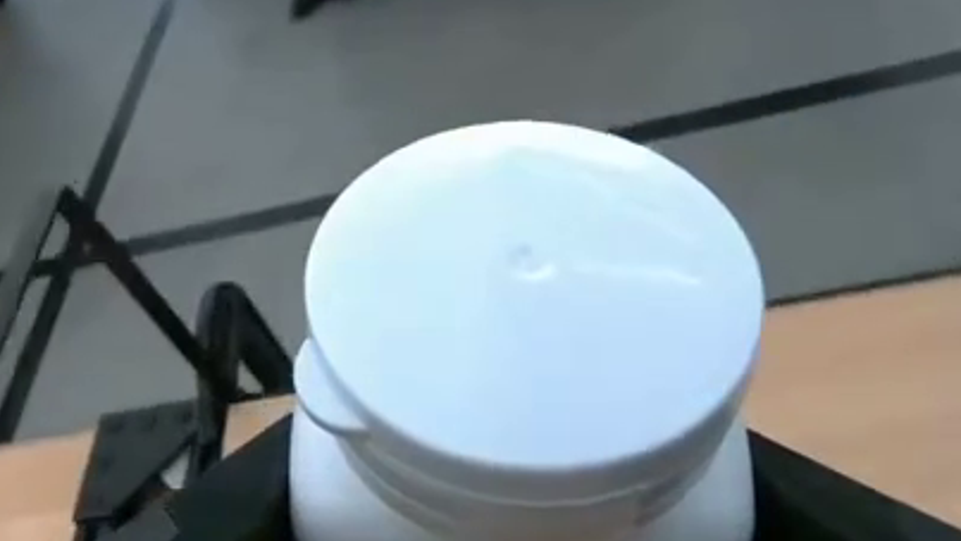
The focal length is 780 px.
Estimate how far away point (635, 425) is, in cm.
6.0
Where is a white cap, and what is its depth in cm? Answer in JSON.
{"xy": [525, 358], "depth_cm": 6.3}
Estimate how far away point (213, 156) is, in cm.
207.6
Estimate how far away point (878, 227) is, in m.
1.354
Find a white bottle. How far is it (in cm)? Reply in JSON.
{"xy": [521, 463], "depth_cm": 5.9}
